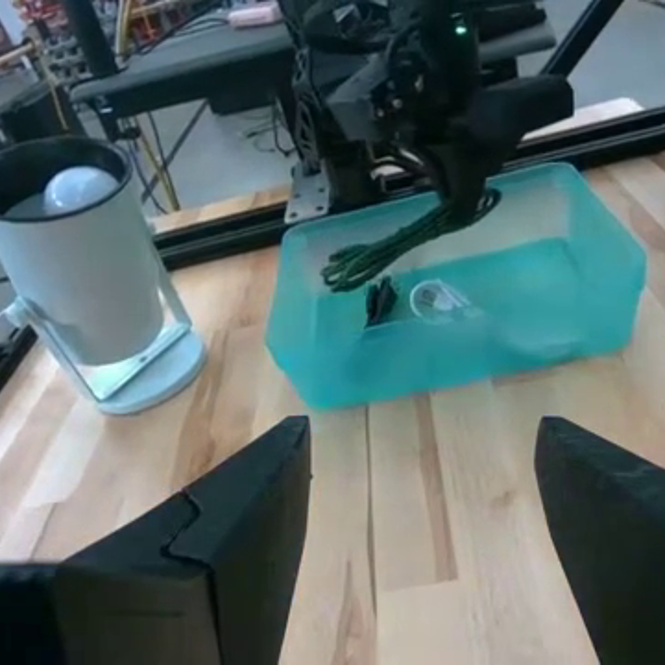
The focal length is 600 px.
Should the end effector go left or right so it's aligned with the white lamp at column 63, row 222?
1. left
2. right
1. left
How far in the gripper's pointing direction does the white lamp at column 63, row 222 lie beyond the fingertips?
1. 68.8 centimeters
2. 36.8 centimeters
2. 36.8 centimeters
